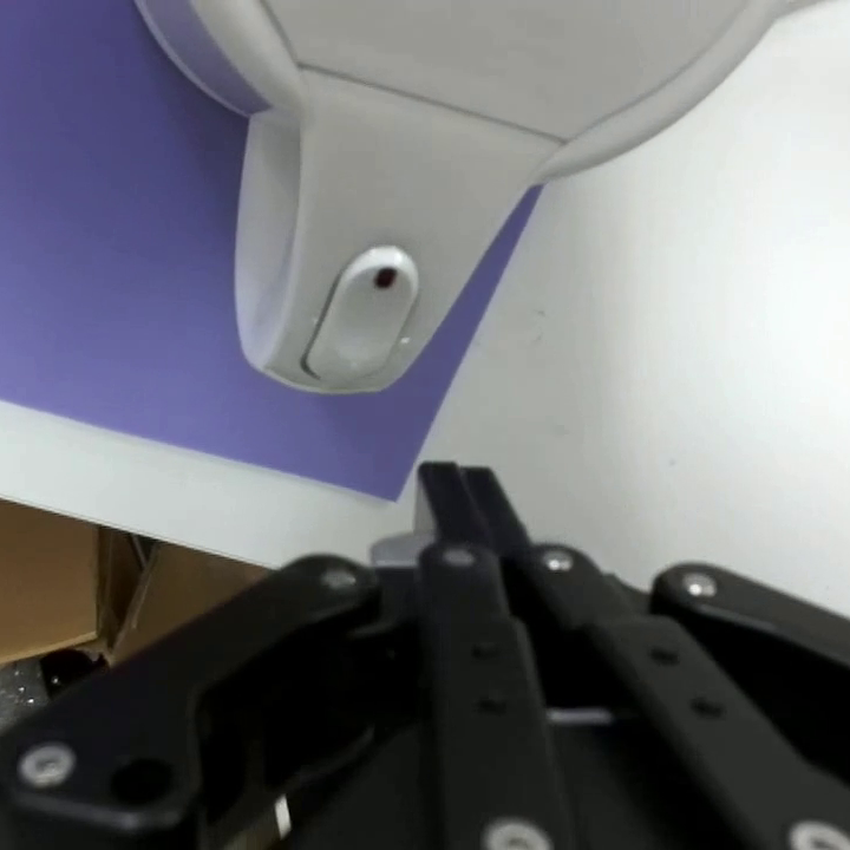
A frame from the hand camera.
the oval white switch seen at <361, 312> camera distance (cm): 17.1
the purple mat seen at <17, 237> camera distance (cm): 31.9
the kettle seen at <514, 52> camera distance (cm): 14.5
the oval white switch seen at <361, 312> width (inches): 0.6
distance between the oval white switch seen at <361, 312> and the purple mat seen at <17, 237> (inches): 7.6
